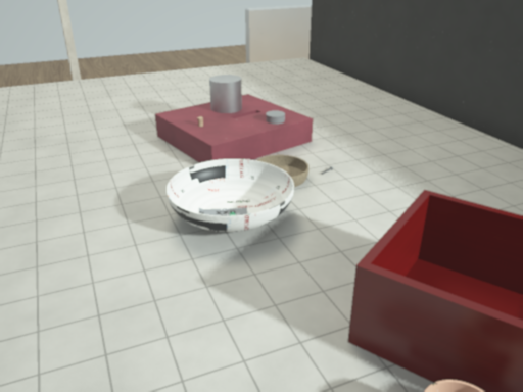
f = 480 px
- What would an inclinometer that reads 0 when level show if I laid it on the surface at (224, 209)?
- 0 deg.
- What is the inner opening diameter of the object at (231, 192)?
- 0.14 meters.
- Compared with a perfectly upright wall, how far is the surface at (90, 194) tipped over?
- 90 deg.
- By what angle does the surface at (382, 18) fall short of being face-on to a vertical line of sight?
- 90 deg.
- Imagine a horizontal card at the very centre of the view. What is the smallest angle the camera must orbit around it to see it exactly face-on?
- 62 deg.
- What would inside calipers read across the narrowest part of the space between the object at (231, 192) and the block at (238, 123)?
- 0.06 meters.
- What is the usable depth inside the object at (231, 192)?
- 0.04 meters.
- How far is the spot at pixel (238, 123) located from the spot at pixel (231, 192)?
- 0.18 meters.
